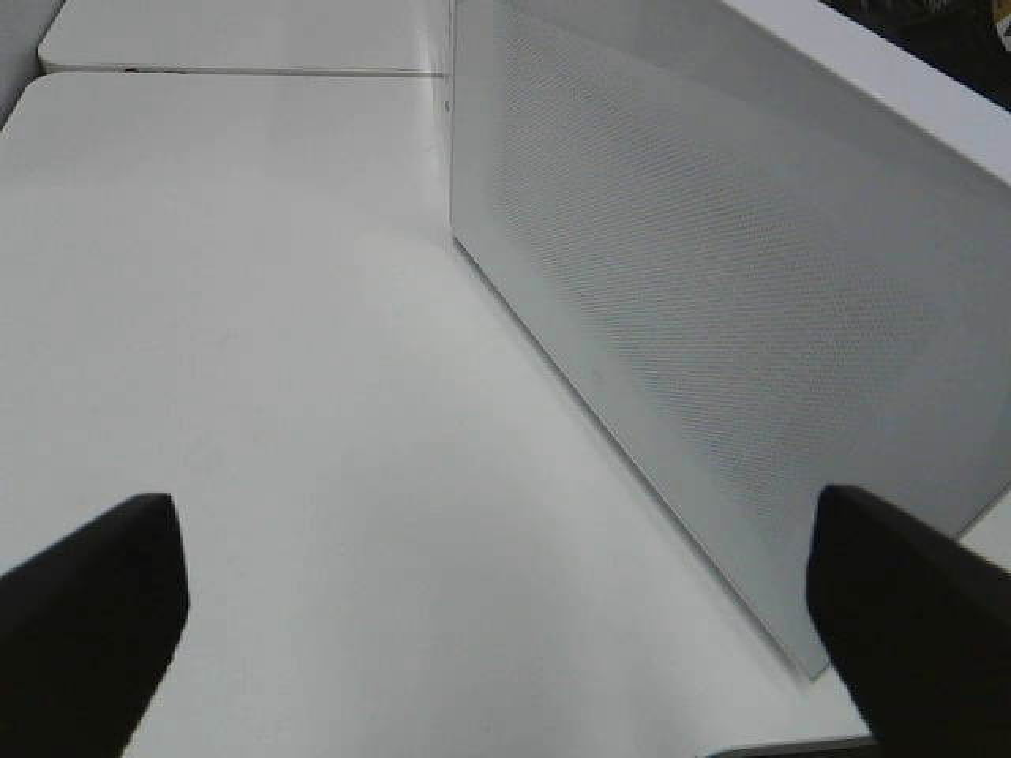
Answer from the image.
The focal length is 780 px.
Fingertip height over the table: 10.1 inches.
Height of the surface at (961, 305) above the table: 8.5 inches.
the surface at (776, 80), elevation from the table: 9.5 inches.
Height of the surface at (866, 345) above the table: 7.2 inches.
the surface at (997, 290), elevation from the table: 9.0 inches.
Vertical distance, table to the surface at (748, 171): 8.1 inches.
